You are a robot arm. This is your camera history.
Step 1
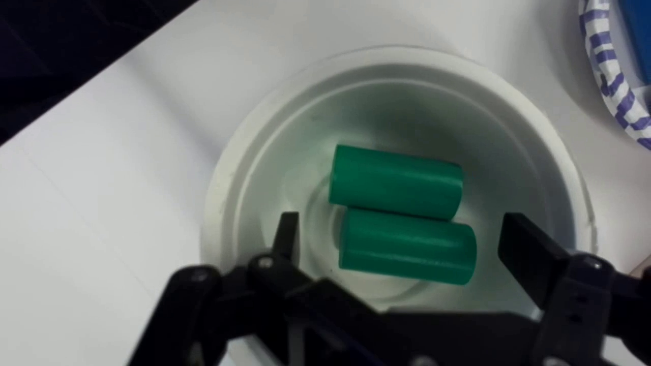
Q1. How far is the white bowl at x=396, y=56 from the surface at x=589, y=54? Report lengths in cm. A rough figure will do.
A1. 11cm

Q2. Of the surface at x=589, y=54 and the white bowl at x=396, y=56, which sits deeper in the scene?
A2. the surface at x=589, y=54

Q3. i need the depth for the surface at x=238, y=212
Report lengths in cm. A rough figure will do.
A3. 15cm

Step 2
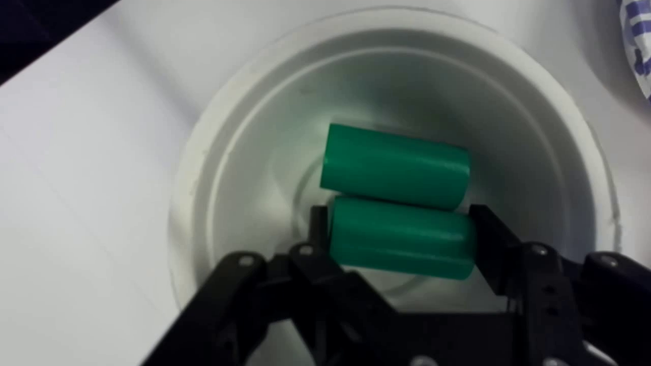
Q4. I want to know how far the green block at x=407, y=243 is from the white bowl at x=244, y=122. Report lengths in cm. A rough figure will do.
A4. 8cm

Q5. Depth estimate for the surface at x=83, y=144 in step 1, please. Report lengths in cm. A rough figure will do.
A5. 19cm

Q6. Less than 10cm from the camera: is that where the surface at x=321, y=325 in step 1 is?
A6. yes

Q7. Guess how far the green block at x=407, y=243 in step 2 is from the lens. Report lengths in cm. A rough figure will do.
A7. 15cm

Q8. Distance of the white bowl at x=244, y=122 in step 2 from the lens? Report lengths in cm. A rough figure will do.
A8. 13cm

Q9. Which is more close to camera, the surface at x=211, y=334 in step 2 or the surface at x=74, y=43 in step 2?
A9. the surface at x=211, y=334 in step 2

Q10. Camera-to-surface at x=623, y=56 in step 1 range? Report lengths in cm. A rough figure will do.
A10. 22cm

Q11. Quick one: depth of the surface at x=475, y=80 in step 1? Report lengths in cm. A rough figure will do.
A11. 15cm

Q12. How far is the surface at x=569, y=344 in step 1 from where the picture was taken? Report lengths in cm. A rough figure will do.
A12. 7cm

